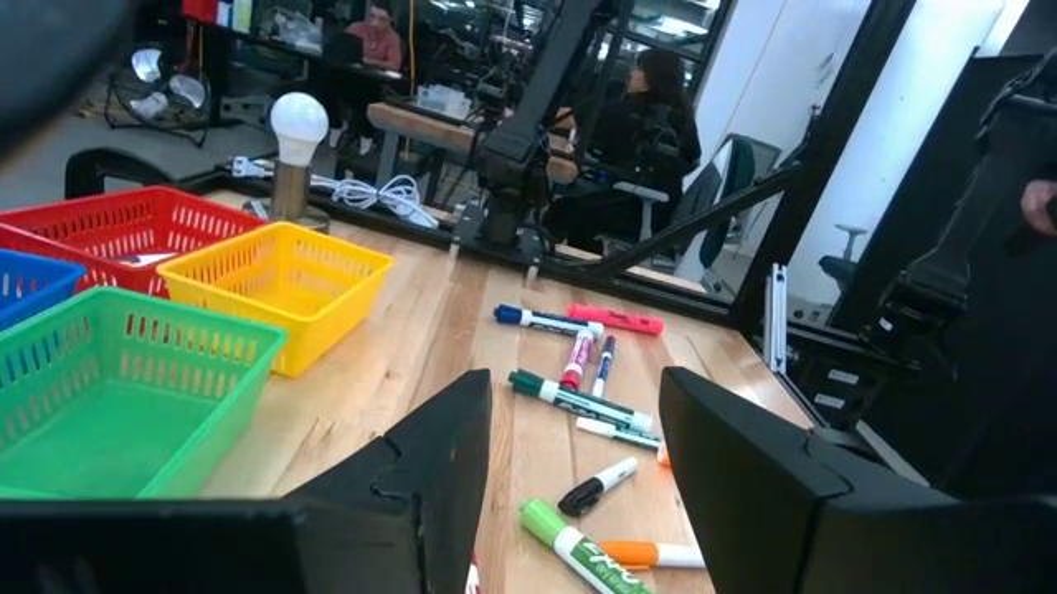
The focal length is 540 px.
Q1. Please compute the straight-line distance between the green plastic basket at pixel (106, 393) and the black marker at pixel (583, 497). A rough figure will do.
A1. 293 mm.

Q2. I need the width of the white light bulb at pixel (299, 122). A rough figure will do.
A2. 56 mm.

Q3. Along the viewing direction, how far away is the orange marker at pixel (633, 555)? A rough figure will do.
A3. 308 mm.

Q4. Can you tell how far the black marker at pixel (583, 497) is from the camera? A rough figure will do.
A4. 339 mm.

